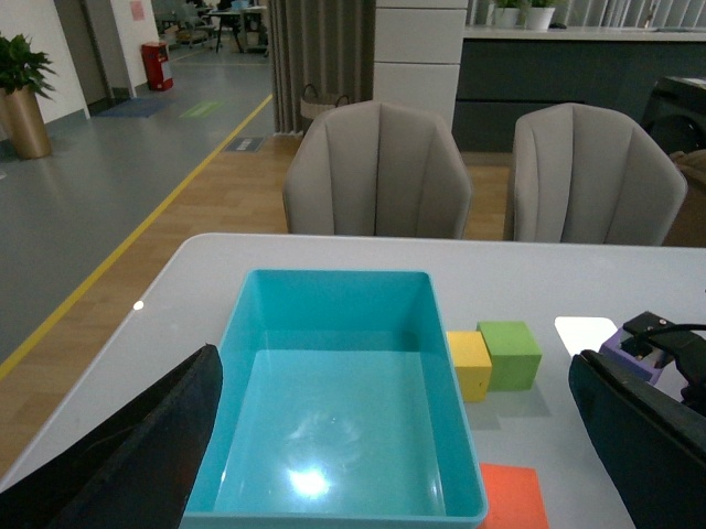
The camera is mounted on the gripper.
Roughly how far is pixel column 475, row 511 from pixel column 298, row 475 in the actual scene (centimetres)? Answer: 19.5 centimetres
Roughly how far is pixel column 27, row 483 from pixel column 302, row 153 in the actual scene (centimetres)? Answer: 93.2 centimetres
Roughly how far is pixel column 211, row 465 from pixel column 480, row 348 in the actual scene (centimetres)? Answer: 31.8 centimetres
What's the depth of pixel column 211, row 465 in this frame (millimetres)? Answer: 422 millimetres
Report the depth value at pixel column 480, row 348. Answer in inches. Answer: 20.4 inches
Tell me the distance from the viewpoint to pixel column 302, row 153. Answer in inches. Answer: 37.3 inches
